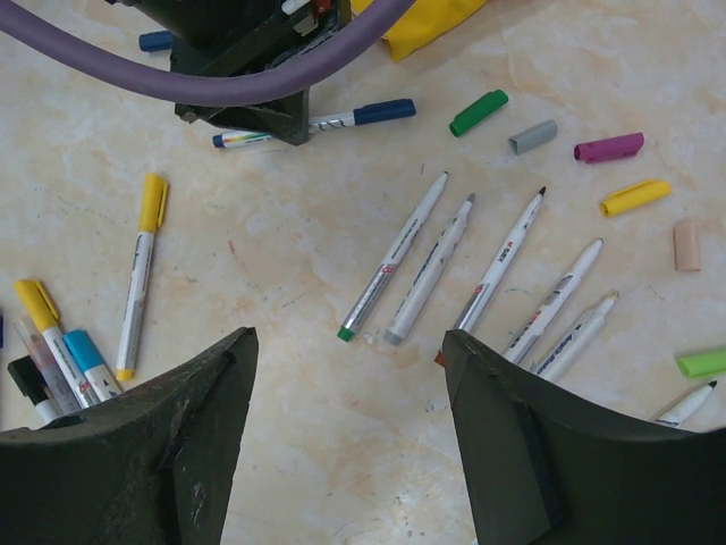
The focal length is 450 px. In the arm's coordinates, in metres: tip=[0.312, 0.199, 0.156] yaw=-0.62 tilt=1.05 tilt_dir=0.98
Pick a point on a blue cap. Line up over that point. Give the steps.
Blue cap: pixel (399, 108)
Where the gripper would land: (365, 345)
Offset right in the image ≈ 0.022 m
Offset up in the image ≈ 0.158 m
Image right, in the arm's axes = (cos(yaw), sin(yaw)) = (cos(-0.62), sin(-0.62)) = (0.814, -0.581)
Image up, in the arm's axes = (-sin(yaw), cos(yaw)) = (0.581, 0.814)
Move = offset right × image right + offset up × image up = 0.022 × (0.814, -0.581) + 0.158 × (0.581, 0.814) = (0.110, 0.116) m
New position = tip + move = (0.312, 0.199) + (0.110, 0.116) = (0.422, 0.315) m
Distance to move = √(0.110² + 0.116²) = 0.160 m
Lined up before the move (within 0.02 m)? 0.160 ≥ 0.02, so no
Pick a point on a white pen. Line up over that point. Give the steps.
White pen: pixel (424, 283)
Where the gripper would land: (365, 345)
Offset right in the image ≈ 0.037 m
Offset up in the image ≈ 0.039 m
Image right, in the arm's axes = (cos(yaw), sin(yaw)) = (cos(-0.62), sin(-0.62)) = (0.814, -0.581)
Image up, in the arm's axes = (-sin(yaw), cos(yaw)) = (0.581, 0.814)
Move = offset right × image right + offset up × image up = 0.037 × (0.814, -0.581) + 0.039 × (0.581, 0.814) = (0.053, 0.010) m
New position = tip + move = (0.312, 0.199) + (0.053, 0.010) = (0.365, 0.209) m
Distance to move = √(0.053² + 0.010²) = 0.054 m
Lined up before the move (within 0.02 m)? 0.054 ≥ 0.02, so no
